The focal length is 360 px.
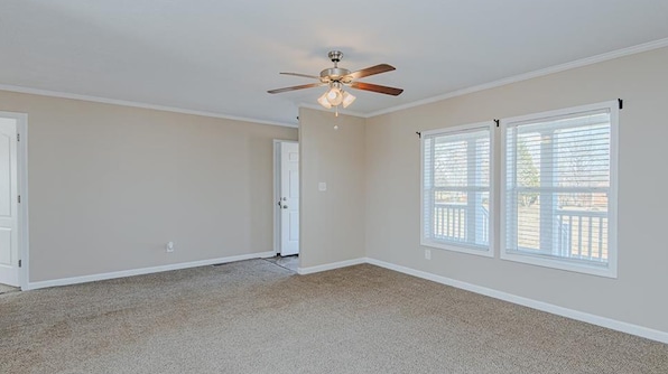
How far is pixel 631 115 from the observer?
3066 millimetres

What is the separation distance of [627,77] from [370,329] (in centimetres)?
311

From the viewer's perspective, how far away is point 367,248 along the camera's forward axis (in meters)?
5.75

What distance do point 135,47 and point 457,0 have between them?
255cm

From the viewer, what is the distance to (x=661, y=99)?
2915 mm

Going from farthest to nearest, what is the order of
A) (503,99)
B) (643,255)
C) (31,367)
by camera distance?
(503,99) > (643,255) > (31,367)

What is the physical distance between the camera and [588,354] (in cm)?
268

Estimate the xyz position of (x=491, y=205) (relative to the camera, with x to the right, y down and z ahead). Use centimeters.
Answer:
(179, 21, 408)

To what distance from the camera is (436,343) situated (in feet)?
9.43

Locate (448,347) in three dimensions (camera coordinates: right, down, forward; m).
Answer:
(0.90, 1.26, 2.79)

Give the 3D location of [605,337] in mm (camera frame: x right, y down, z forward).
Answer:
(2261, 1255, 2969)

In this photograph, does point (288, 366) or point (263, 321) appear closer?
point (288, 366)

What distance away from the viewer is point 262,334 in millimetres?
3045

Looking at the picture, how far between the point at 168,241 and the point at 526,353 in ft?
15.5

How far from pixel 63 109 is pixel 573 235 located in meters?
5.97

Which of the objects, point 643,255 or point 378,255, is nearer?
point 643,255

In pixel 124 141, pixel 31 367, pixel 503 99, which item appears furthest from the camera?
pixel 124 141

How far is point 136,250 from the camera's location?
5.04 metres

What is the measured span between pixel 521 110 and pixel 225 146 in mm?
4281

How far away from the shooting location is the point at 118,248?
4.89 meters

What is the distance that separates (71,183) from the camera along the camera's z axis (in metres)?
4.57

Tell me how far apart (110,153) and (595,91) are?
222 inches

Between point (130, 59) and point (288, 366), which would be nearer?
point (288, 366)
